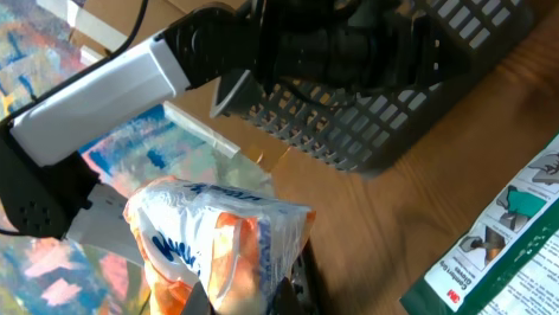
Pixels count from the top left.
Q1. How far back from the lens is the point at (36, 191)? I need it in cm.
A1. Roughly 36.1 cm.

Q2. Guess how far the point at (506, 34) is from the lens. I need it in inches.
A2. Roughly 21.7 in.

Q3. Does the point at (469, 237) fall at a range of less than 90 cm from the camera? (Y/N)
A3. Y.

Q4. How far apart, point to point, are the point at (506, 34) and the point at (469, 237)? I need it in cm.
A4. Roughly 29.4 cm.

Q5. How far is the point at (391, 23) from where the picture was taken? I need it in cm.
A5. Roughly 36.8 cm.

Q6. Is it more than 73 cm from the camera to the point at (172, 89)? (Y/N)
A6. N.

